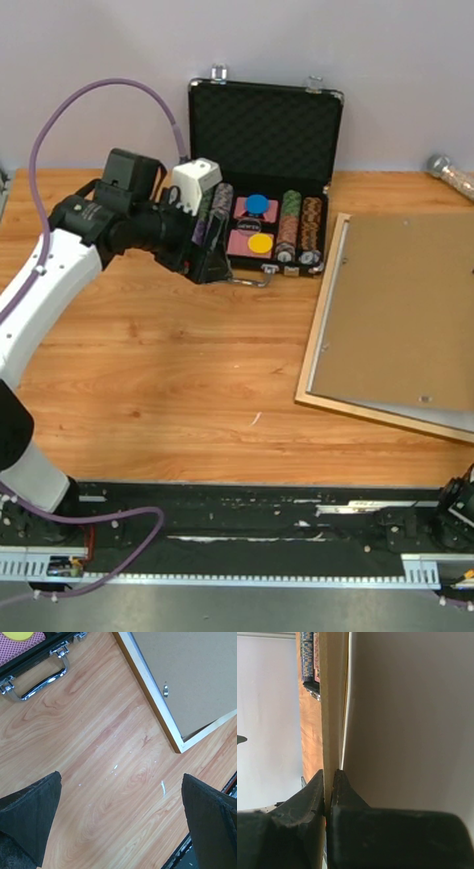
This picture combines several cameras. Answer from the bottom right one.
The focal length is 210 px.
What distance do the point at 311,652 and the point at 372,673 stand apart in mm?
349

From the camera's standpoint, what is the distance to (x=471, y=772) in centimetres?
18.8

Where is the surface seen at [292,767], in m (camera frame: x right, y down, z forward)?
(-0.348, 0.091, 1.141)

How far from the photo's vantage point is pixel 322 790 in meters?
0.103

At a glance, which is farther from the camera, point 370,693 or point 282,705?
point 282,705

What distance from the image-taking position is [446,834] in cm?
3.4

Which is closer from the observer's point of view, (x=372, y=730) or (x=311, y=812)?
(x=311, y=812)

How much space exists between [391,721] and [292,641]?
0.958 metres

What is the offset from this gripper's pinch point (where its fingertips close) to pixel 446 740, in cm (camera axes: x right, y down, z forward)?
(10.4, -2.6, 5.7)

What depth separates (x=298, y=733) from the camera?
1.105 metres

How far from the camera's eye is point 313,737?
762mm

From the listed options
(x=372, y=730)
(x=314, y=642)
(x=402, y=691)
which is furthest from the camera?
(x=314, y=642)

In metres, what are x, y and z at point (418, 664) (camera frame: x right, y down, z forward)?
(0.063, -0.086, 0.217)

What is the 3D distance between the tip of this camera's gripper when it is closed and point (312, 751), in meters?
0.671

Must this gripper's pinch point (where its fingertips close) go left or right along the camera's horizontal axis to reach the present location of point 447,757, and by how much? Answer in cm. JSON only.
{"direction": "right", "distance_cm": 10.5}

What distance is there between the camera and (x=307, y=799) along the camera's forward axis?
0.090 metres

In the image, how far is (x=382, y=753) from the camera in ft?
0.850

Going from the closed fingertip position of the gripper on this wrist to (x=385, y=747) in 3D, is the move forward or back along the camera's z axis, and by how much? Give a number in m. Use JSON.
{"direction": "forward", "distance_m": 0.108}

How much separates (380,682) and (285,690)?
0.895 m

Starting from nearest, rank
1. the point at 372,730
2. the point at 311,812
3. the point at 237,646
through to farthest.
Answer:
the point at 311,812, the point at 372,730, the point at 237,646

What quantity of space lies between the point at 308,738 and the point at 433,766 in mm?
691

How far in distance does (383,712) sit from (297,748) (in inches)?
36.95

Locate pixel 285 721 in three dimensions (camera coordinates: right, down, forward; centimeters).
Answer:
(-36.4, -15.1, 106.3)

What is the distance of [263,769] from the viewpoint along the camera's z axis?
42.66 inches

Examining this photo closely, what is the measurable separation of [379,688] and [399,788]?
0.386 ft

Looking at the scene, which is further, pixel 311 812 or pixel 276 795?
pixel 276 795

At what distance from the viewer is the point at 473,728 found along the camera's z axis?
181 mm
